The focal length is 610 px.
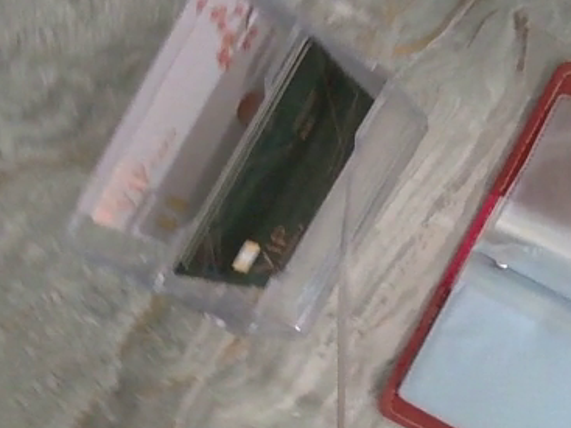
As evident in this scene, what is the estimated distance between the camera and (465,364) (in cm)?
23.6

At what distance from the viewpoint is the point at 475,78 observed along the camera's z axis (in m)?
0.243

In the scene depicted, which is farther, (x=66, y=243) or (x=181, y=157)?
(x=66, y=243)

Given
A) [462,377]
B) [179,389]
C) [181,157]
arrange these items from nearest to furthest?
[181,157]
[462,377]
[179,389]

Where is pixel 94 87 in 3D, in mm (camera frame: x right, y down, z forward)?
(-80, -53, 266)

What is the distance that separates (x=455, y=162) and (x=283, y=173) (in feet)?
0.240

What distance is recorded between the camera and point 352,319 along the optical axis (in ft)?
0.819

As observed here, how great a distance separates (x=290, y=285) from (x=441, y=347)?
0.067 meters

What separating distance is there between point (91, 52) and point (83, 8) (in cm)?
1.8

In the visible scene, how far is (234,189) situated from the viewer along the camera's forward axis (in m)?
0.205

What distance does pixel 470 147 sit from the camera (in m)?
0.243

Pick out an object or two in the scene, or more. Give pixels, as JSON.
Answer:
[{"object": "clear tray", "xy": [119, 229]}, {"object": "credit card", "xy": [339, 346]}]

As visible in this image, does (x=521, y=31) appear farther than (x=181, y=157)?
Yes

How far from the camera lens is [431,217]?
245 millimetres

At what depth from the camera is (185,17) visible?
0.636 ft

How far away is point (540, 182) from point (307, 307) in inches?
4.16

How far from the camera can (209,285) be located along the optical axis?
9.58 inches

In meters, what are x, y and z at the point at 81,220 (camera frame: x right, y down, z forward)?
(-0.064, 0.002, 0.199)
